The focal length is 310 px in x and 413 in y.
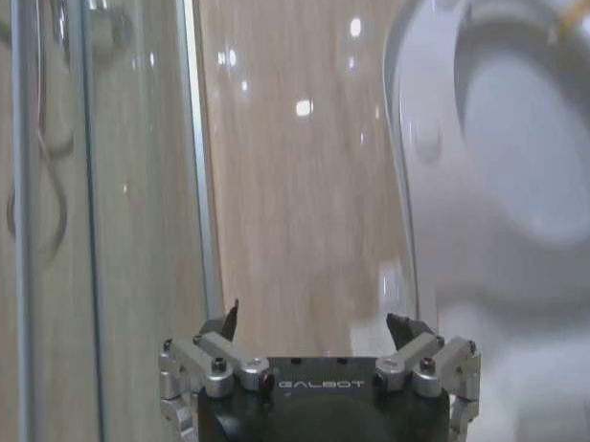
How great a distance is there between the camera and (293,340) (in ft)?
2.478

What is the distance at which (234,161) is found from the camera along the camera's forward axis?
83.1cm

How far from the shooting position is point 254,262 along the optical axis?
79.6 centimetres

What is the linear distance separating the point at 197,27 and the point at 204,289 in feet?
1.710

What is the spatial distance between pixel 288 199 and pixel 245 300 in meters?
0.221

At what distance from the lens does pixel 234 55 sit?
86.9 cm

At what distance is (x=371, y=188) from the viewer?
779mm

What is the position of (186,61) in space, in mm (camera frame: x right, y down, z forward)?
(-279, -306, 809)

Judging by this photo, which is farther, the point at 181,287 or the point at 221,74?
the point at 221,74

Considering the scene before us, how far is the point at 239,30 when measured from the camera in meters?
0.867

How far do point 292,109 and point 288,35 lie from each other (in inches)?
6.38

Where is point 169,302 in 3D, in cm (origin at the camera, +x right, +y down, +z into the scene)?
(-24.6, 12.0, 61.3)

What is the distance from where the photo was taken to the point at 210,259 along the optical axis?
0.781 metres

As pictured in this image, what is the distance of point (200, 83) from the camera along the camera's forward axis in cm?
83.9

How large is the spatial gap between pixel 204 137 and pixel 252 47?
0.232 m

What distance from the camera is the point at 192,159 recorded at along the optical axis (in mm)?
771

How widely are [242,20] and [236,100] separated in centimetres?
17.3

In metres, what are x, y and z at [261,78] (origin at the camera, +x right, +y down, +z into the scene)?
(-0.090, -0.285, 0.842)

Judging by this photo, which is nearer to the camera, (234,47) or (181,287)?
(181,287)

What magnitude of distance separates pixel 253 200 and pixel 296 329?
26.8 cm
